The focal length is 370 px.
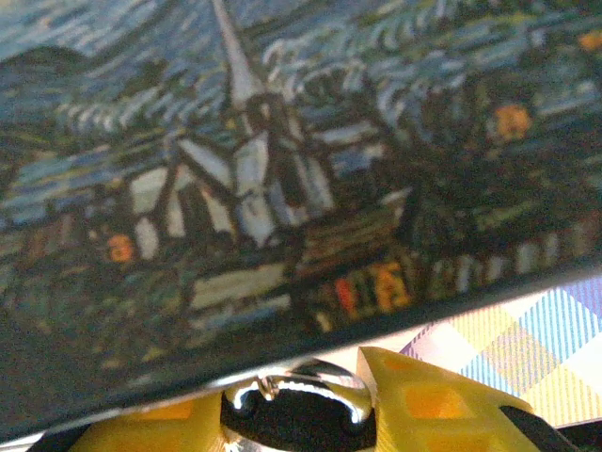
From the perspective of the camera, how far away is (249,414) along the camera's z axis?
71mm

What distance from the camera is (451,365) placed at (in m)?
0.68

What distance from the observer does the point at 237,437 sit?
7.0 cm

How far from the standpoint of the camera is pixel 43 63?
0.226 ft

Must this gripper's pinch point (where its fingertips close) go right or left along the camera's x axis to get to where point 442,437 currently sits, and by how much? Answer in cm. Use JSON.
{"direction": "right", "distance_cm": 2.2}

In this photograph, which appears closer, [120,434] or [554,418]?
[120,434]

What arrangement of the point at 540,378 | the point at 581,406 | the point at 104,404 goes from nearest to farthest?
the point at 104,404 → the point at 581,406 → the point at 540,378

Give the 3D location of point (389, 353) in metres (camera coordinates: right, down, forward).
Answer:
(0.022, 0.029, 0.085)

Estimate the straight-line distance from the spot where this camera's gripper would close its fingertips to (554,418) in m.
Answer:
0.68

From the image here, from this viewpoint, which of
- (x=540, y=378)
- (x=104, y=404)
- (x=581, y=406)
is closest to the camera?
(x=104, y=404)

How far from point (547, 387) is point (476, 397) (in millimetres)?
677

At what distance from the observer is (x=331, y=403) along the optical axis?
0.07 metres

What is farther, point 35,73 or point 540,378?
point 540,378

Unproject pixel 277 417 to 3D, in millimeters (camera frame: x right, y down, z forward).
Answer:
(-4, 37, 71)

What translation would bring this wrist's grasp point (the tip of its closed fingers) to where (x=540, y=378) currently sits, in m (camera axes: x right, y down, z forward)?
(0.397, 0.210, 0.500)

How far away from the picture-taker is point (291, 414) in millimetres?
71

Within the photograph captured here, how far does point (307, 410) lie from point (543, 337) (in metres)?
0.69

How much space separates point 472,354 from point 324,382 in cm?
69.9

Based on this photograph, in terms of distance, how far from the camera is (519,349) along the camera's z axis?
0.62m

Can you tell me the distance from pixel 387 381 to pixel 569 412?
2.237 feet

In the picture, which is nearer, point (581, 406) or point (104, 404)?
point (104, 404)

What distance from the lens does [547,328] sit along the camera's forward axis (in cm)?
60.5

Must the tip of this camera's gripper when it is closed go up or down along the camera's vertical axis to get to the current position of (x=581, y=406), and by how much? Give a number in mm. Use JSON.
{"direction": "down", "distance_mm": 235}

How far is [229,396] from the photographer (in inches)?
2.80

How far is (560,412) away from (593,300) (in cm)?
18.2

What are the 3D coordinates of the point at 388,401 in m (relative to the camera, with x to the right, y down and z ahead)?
(0.016, 0.031, 0.064)
